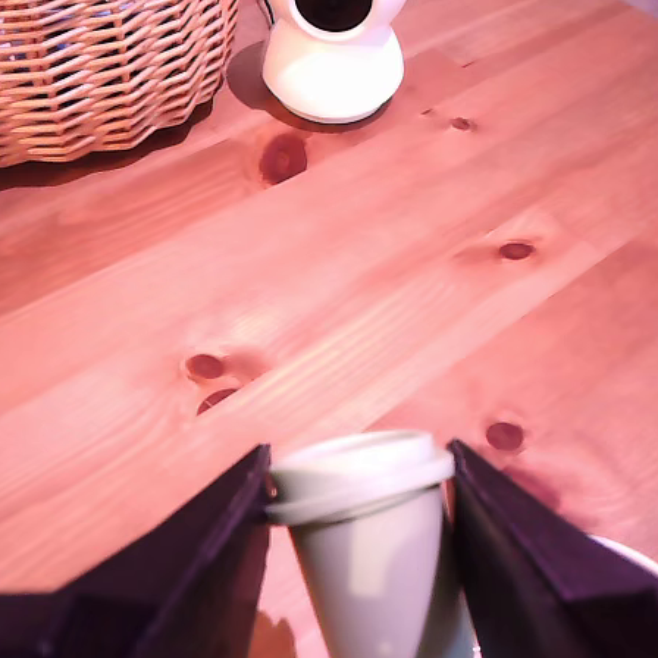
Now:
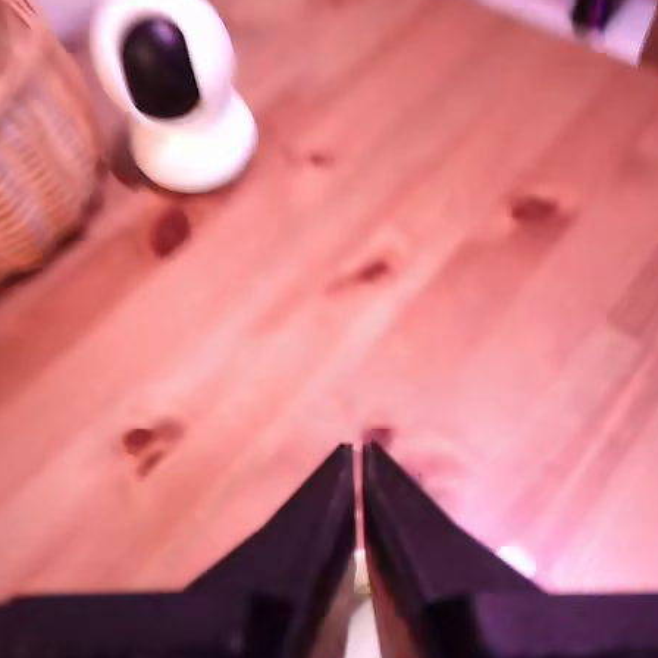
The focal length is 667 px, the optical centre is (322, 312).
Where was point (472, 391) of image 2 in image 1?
[628, 407]
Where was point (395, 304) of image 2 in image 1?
[539, 290]
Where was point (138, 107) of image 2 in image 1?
[296, 0]
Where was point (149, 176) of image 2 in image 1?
[275, 95]
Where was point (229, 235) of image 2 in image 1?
[351, 177]
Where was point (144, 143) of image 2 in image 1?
[282, 56]
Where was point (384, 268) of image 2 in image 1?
[529, 249]
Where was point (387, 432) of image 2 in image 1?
[516, 431]
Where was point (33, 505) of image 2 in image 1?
[59, 413]
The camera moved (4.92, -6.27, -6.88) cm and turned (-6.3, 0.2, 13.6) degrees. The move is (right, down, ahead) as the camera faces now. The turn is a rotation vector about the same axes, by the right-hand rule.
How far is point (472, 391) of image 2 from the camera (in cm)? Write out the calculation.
Same point in image 1: (628, 407)
Lens distortion: small
Corrected for the turn = (628, 407) rotated by (6.3, -0.2, -13.6) degrees = (629, 260)
Disparity in x = 629 - 472 = 157 px
Pixels from centre = 629 - 322 = 307 px
Depth = (focal length * move right - pixels from centre * move ahead) / disparity = (667 * 4.92 - 307 * (-6.88)) / 157 = (3281.64 - (-2112.16)) / 157 = 5393.8 / 157 = 34.4 cm
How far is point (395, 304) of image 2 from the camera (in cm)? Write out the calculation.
Same point in image 1: (539, 290)
Lens distortion: small
Corrected for the turn = (539, 290) rotated by (6.3, -0.2, -13.6) degrees = (519, 166)
Disparity in y = 166 - 304 = -138 px
Pixels from centre = 166 - 312 = -146 px
Depth = (focal length * move down - pixels from centre * move ahead) / disparity = (667 * (-6.27) - (-146) * (-6.88)) / (-138) = (-4182.09 - 1004.48) / (-138) = -5186.57 / (-138) = 37.6 cm
